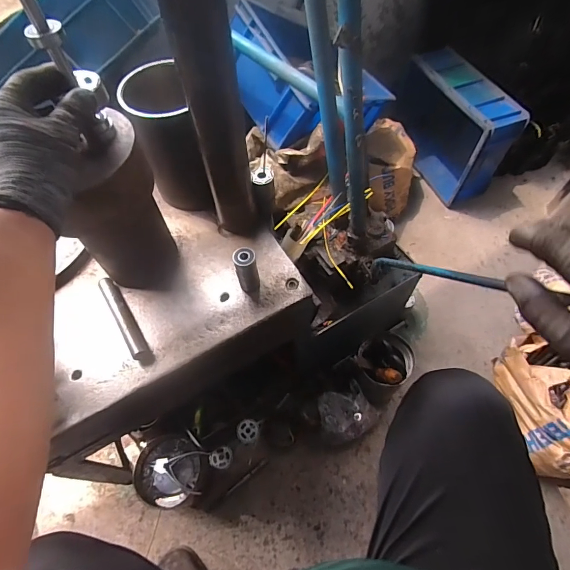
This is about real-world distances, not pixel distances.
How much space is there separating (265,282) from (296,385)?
39.6 cm

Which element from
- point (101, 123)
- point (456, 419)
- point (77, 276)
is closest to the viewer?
point (101, 123)

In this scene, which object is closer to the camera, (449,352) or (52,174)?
(52,174)

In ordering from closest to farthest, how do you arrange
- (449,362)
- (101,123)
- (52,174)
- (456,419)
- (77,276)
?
(52,174) → (101,123) → (456,419) → (77,276) → (449,362)

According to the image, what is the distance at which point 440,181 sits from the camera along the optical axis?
1.256 meters

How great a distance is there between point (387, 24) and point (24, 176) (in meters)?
1.302

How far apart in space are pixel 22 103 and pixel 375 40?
124.5 centimetres

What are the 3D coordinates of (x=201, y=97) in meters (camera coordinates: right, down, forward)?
(-0.097, -0.216, 0.432)

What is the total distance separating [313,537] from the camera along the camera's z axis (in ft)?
2.556

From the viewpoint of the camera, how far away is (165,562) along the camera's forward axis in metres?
0.732

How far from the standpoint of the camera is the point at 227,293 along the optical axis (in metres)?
0.568

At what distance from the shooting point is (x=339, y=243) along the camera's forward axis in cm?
70.8

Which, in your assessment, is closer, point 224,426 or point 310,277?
point 310,277

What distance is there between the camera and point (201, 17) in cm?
36.4

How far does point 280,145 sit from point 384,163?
1.290 ft

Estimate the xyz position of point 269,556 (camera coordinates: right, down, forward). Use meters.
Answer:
(-0.033, 0.553, 0.763)

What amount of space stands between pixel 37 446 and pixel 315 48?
0.521 metres

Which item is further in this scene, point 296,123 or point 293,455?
point 293,455

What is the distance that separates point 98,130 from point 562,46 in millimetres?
1400

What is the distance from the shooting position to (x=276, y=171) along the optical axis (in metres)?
0.770

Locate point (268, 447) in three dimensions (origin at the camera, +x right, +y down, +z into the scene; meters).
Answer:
(-0.039, 0.371, 0.856)

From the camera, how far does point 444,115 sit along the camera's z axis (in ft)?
3.740

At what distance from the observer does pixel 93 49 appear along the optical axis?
0.592 m
